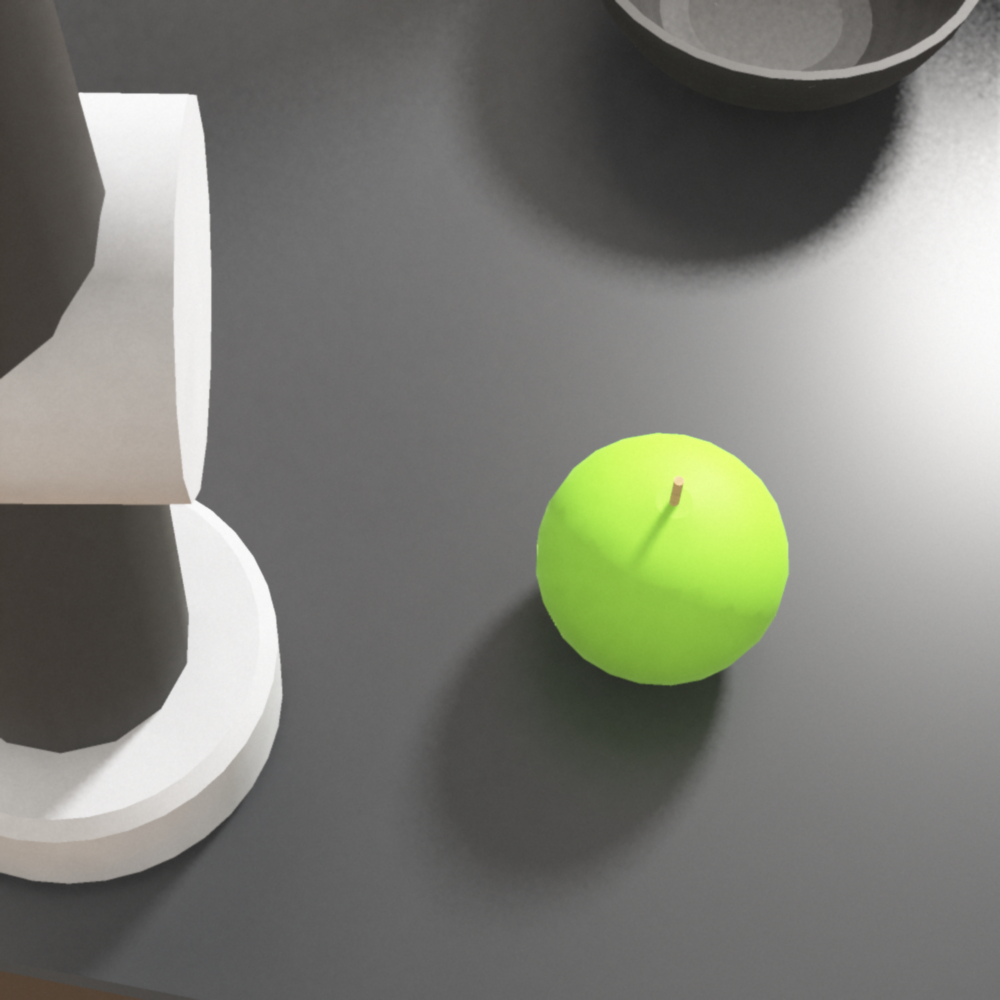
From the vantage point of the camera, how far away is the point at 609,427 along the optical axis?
2.010 feet

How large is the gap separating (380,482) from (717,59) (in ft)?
0.489

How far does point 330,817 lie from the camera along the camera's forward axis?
0.554 meters

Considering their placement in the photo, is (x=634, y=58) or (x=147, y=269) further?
(x=634, y=58)

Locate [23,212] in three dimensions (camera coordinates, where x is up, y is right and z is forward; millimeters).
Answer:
(43, -71, 338)

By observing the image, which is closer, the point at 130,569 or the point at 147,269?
the point at 147,269

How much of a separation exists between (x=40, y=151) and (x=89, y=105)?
6.6 cm

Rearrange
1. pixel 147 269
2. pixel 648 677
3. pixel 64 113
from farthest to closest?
pixel 648 677 → pixel 147 269 → pixel 64 113

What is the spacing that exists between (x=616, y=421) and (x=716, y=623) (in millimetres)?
95

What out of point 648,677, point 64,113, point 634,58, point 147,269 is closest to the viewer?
point 64,113

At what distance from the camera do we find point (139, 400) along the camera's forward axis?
0.382 m

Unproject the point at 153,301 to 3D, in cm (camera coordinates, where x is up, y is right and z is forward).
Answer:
(3.3, -5.8, 37.6)

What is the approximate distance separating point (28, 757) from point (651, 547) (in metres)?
0.153

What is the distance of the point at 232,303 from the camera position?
0.628m

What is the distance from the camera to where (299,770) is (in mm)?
560

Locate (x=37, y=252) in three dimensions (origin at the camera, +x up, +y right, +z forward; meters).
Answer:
(0.038, -0.072, 0.351)

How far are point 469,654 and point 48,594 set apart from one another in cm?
14.9

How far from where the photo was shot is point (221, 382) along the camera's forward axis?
615 mm

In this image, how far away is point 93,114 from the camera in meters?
0.391

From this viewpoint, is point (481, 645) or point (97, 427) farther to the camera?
point (481, 645)

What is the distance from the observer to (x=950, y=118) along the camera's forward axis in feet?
2.201

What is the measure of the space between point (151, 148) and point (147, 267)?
22 millimetres

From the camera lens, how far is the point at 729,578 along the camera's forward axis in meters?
0.534
